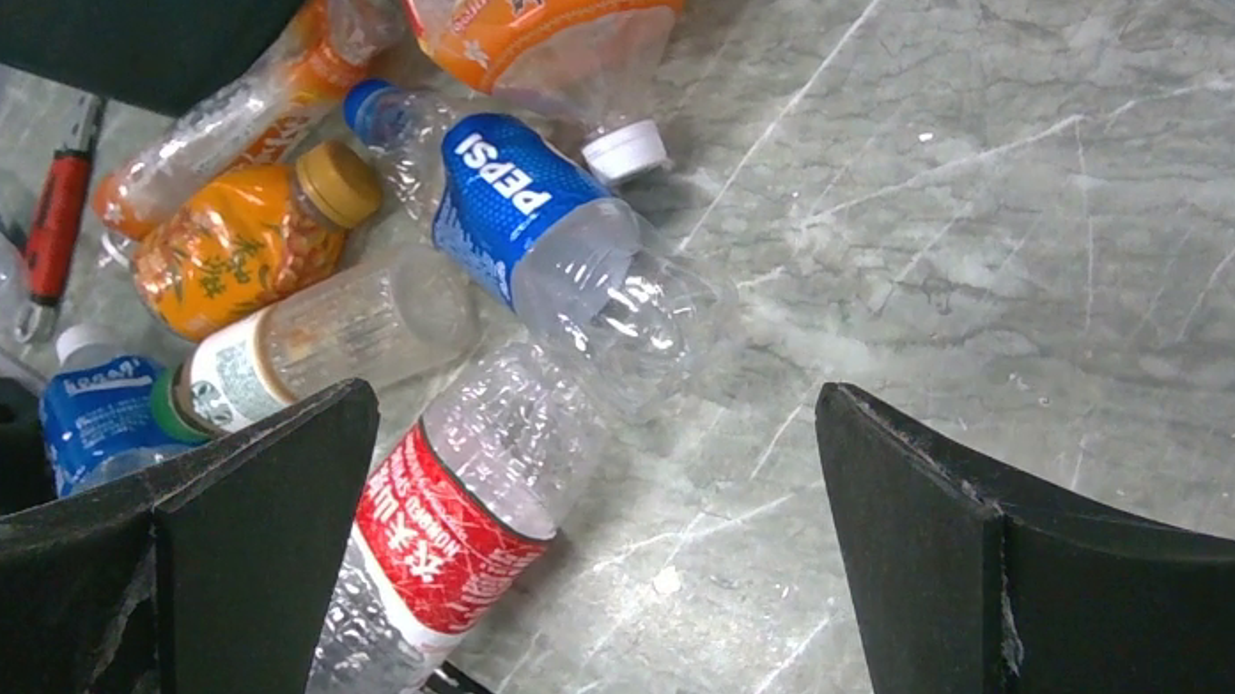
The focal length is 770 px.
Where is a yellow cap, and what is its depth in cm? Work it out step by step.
Position in the image: (337, 179)
Edge pixels: (309, 152), (371, 215)
Apparent size = sqrt((371 - 309)^2 + (215 - 152)^2) = 88 px
Actual size: about 3.9 cm
Distance = focal length * actual size / apparent size = 770 * 3.9 / 88 = 34.1 cm
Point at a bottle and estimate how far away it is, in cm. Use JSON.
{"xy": [472, 491], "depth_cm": 26.5}
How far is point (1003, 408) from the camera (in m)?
0.24
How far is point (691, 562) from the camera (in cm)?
27.6
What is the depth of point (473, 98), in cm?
35.2
